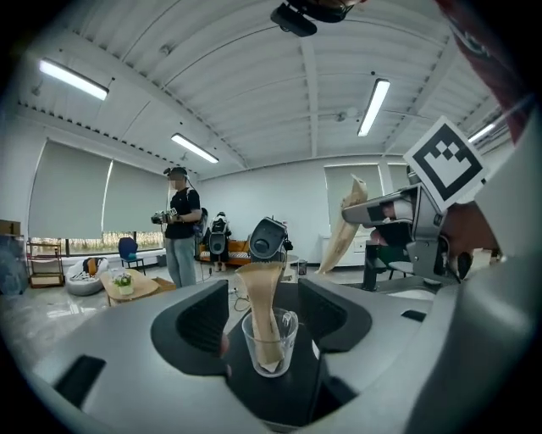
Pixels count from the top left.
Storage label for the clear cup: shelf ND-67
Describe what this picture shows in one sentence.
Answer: A wide-angle view from a gripper shows a clear plastic cup holding a tan, flat wrapped item between dark gripper jaws, with people and furniture in a bright white room behind.
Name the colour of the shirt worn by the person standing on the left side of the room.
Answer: Black
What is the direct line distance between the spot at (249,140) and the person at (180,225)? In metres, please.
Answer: The distance is about 2.21 m.
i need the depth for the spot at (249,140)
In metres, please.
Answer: Looks like 2.49 m.
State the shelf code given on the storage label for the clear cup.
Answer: ND-67
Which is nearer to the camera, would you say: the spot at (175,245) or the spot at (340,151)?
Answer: The spot at (175,245) is closer to the camera.
